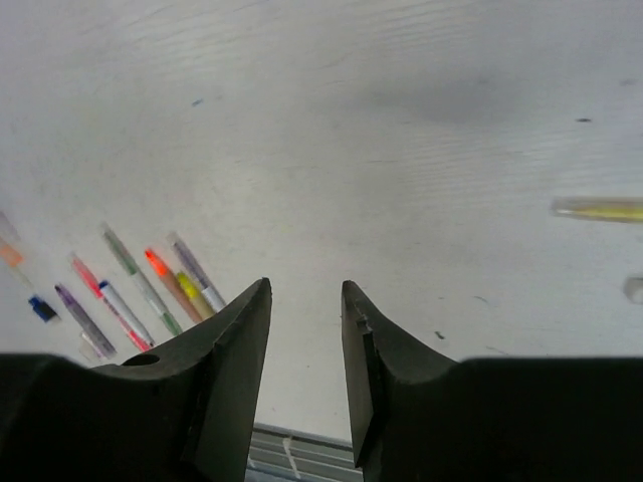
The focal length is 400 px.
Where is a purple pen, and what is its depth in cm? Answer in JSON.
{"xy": [98, 340], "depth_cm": 45.8}
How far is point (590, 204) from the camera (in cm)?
21.0
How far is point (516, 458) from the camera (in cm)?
3.0
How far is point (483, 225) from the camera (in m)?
0.24
